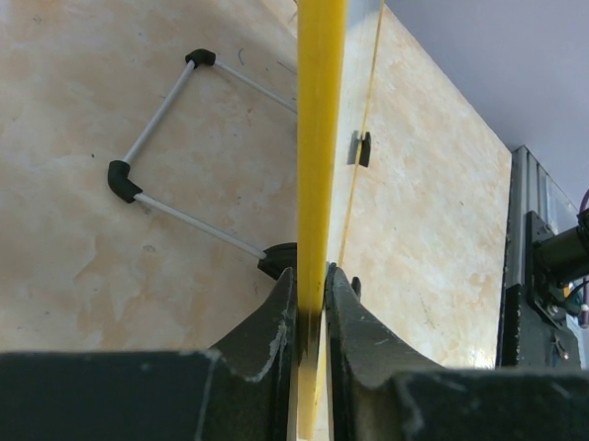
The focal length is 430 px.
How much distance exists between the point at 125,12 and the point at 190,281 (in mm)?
206

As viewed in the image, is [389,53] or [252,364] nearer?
[252,364]

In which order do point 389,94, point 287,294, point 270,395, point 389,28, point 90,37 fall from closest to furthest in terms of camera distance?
point 270,395
point 287,294
point 90,37
point 389,94
point 389,28

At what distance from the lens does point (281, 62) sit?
406 mm

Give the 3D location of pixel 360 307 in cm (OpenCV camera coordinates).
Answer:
(1.7, 2.2, 11.0)

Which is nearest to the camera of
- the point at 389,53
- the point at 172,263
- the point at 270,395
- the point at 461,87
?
the point at 270,395

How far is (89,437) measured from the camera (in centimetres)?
3.2

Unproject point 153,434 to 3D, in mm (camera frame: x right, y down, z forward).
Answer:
(-10, 16, 32)

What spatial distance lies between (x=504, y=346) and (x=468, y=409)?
0.46 meters

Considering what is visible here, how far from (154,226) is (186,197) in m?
0.03

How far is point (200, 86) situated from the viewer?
323mm

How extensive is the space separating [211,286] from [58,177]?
0.10 meters

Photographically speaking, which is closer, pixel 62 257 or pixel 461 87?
pixel 62 257

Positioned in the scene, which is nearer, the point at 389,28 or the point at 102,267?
the point at 102,267

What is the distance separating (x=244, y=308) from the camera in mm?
253

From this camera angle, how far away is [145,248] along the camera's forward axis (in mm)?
234

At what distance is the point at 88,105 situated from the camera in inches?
10.06

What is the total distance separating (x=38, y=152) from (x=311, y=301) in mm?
186

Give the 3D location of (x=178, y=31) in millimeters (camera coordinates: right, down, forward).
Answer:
(-90, -148, 337)

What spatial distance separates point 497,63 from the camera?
0.73 m

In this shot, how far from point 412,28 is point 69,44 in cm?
64.4

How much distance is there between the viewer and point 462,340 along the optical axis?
37.6 centimetres

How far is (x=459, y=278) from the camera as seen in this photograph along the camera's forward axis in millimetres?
424
